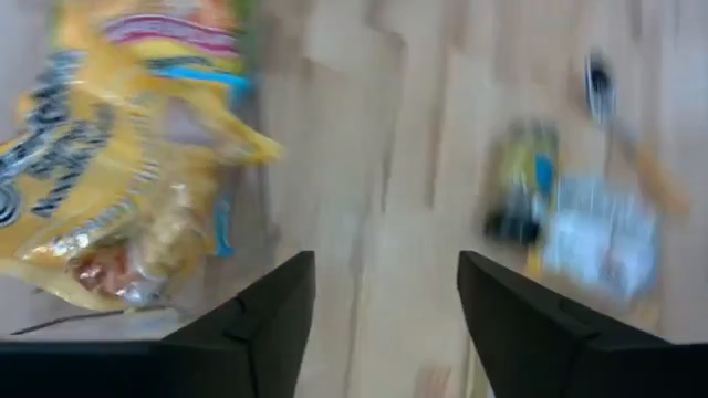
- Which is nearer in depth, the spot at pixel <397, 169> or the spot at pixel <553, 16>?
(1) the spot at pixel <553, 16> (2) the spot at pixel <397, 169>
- 2
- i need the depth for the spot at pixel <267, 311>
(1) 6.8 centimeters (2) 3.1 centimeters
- 1
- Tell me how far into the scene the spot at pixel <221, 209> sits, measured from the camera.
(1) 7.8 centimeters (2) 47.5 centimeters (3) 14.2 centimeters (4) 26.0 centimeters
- 4
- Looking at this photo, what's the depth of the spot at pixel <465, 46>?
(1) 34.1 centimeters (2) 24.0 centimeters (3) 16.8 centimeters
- 1
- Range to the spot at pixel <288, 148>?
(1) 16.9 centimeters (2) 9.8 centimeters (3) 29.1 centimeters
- 3
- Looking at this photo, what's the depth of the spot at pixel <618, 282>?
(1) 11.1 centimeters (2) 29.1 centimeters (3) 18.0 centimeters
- 2
